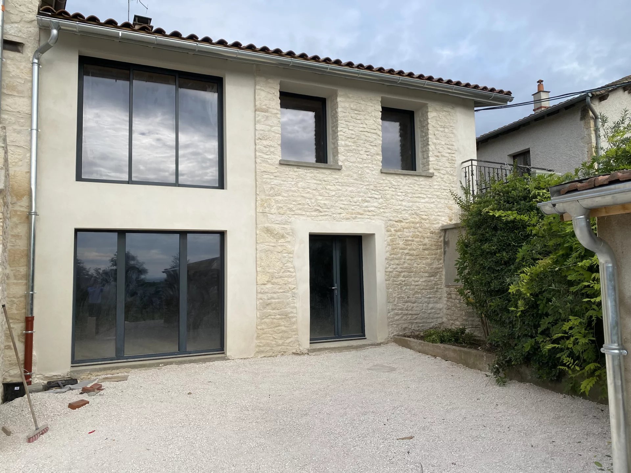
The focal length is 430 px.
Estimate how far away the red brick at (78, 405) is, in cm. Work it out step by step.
Edge pixels: (67, 407), (88, 401)
Physical size ~ 24.3 cm
Apparent size = sqrt((88 - 67)**2 + (407 - 401)**2) = 22 px
Distance = focal length * physical size / apparent size = 430 * 24.3 / 22 = 475.0 cm
